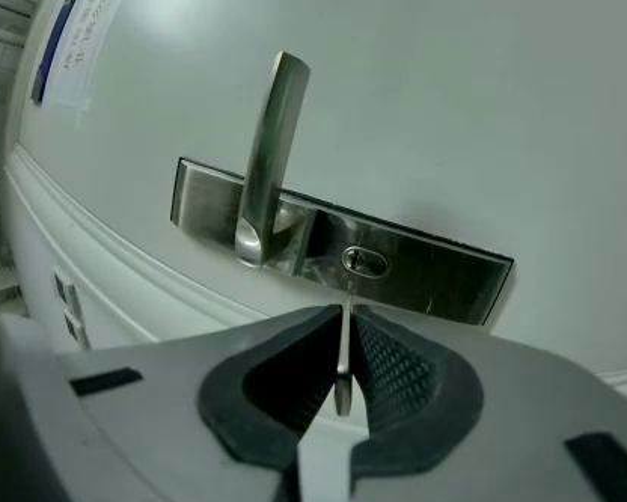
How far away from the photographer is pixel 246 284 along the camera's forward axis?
0.230 meters

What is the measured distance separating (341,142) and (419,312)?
15.8cm

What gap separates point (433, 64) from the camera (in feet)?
0.400

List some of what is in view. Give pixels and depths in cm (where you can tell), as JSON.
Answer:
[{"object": "keyhole", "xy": [365, 264], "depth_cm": 17.9}, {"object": "handle", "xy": [273, 153], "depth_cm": 11.5}, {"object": "paper notice", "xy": [73, 47]}, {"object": "key", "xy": [344, 352]}]

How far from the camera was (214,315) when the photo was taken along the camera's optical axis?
0.818 ft

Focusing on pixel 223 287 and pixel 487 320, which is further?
pixel 223 287

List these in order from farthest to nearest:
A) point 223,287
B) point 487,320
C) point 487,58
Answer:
point 223,287 → point 487,320 → point 487,58

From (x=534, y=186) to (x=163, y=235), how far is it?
1.227ft

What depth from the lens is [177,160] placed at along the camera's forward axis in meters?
0.212

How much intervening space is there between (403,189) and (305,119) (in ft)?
0.322

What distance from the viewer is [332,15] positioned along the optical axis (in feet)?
0.420

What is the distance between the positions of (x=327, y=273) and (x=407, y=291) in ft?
0.221

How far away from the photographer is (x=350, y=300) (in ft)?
0.657

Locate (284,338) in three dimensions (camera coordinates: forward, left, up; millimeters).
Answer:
(81, 11, -31)

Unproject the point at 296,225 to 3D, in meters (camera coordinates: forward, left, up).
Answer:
(0.182, 0.014, 0.020)

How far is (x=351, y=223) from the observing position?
0.171 m

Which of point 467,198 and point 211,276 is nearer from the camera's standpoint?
point 467,198

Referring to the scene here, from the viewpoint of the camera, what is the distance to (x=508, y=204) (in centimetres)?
14.1
